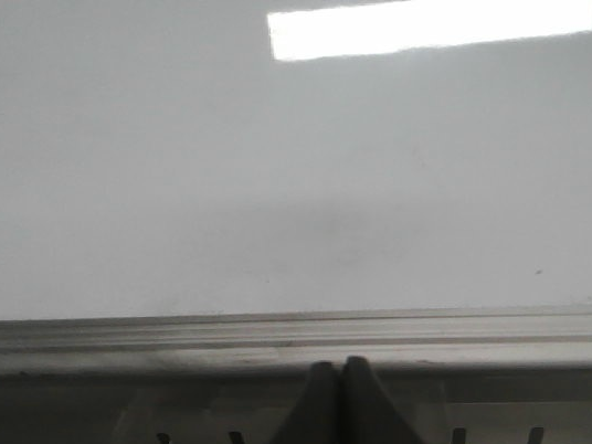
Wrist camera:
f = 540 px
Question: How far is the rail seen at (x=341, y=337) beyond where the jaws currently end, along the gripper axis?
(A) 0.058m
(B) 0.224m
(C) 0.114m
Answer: A

